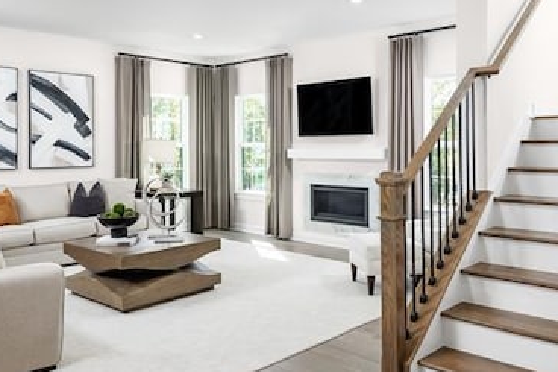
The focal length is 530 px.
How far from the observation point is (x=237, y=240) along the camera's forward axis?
7.22 metres

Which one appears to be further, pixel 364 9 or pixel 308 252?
pixel 308 252

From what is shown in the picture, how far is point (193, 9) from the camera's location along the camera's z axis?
522 cm

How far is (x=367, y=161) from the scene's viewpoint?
20.9 feet

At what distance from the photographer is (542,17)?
13.2 feet

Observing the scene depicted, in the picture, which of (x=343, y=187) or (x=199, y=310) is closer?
(x=199, y=310)

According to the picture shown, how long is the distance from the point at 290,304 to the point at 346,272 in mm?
1181

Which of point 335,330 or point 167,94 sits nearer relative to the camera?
point 335,330

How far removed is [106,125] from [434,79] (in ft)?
13.6

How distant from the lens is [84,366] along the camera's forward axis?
3.18 m

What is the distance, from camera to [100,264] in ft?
14.1

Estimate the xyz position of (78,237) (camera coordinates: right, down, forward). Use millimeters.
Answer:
(-2118, 533, 5679)

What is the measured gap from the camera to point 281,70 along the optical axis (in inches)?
285

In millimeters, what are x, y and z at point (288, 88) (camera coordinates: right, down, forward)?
(140, -1347, 7184)

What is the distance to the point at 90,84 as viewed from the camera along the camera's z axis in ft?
21.8

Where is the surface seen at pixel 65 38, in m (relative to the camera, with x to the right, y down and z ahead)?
(-2.61, -1.82, 6.43)

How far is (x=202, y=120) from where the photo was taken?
8073 millimetres

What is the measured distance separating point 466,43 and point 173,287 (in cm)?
293

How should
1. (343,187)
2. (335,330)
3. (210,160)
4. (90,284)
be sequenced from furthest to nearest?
1. (210,160)
2. (343,187)
3. (90,284)
4. (335,330)

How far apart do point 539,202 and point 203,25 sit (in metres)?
4.18

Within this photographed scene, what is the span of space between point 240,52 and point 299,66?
1089mm

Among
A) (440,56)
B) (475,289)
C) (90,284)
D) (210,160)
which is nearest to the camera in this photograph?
(475,289)

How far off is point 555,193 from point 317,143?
3940 millimetres
